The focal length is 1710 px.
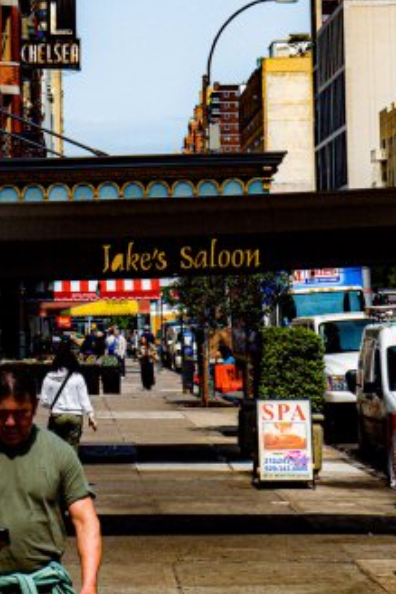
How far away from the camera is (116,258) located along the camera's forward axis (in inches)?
627

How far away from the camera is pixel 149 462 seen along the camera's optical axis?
25689 millimetres

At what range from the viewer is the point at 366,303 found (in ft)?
152

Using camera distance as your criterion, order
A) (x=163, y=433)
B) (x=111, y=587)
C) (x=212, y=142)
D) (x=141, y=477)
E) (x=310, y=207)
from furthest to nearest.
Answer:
1. (x=212, y=142)
2. (x=163, y=433)
3. (x=141, y=477)
4. (x=310, y=207)
5. (x=111, y=587)

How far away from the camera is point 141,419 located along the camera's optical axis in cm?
3784

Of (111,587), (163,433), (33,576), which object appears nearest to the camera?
(33,576)

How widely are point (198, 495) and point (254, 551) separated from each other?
528 cm

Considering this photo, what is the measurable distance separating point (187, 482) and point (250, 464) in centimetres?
314

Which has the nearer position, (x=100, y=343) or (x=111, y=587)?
(x=111, y=587)

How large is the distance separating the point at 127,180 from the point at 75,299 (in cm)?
3417

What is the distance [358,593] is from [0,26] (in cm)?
6267

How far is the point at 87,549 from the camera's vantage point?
22.1ft

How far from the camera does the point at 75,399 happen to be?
19112 millimetres

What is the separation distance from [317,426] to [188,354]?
35.8 metres

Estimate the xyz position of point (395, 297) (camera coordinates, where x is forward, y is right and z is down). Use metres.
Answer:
(68.28, 7.82, 0.03)

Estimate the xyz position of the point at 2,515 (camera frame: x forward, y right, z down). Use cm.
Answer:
(659, -75, 84)

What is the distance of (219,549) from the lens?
15.2 meters

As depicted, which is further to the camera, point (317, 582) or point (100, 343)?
point (100, 343)

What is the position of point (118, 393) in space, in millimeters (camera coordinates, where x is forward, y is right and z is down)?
(51883, -2416, 2933)

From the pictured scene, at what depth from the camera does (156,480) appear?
22517mm

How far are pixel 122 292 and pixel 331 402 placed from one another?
23980 millimetres

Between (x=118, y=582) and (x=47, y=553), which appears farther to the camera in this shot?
(x=118, y=582)

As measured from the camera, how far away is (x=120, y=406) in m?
44.2
